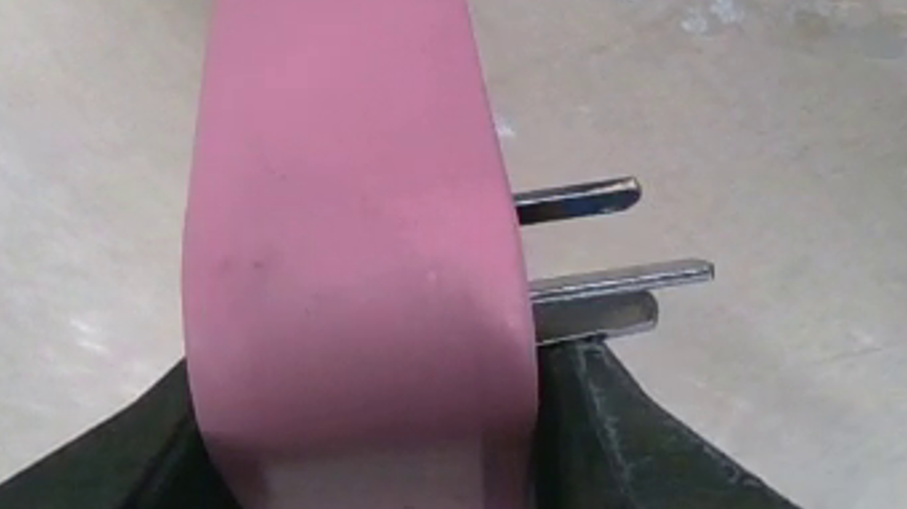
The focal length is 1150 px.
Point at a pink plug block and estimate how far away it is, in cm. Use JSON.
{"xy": [359, 333], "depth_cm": 10.0}
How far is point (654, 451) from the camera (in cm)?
9.8
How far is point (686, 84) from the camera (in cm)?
26.7
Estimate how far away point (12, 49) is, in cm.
27.0
